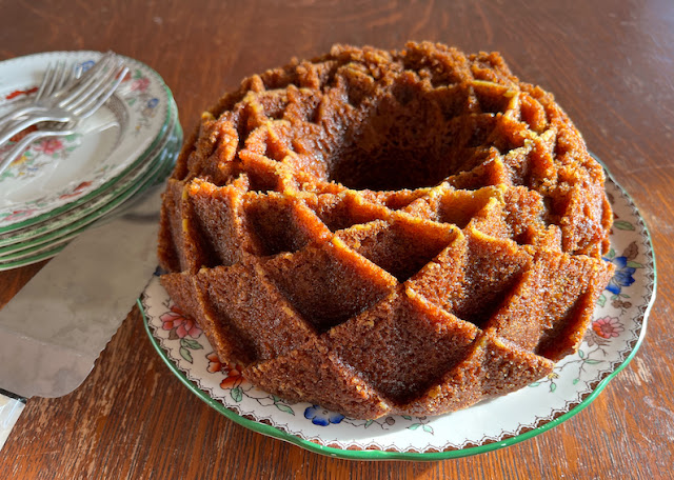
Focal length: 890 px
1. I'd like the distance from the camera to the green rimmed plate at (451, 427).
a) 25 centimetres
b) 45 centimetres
b
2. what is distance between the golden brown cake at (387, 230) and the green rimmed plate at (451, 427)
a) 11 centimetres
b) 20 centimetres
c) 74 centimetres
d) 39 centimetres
a
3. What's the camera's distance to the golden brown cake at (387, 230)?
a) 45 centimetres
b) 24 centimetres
a
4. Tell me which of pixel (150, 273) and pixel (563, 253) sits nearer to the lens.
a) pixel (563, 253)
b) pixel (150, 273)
a
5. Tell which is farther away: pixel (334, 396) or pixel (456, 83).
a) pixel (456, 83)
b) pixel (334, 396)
a
